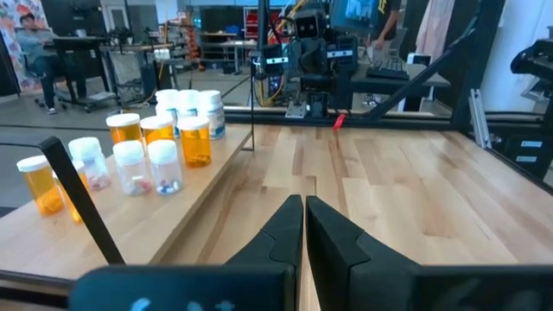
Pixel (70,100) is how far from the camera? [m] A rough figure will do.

3.23 meters

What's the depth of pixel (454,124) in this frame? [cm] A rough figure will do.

74 centimeters

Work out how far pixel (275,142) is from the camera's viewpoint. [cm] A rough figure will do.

67 centimeters

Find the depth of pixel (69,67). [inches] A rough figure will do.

125 inches

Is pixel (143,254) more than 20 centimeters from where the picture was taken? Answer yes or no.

yes

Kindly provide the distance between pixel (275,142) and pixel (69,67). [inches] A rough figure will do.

142 inches

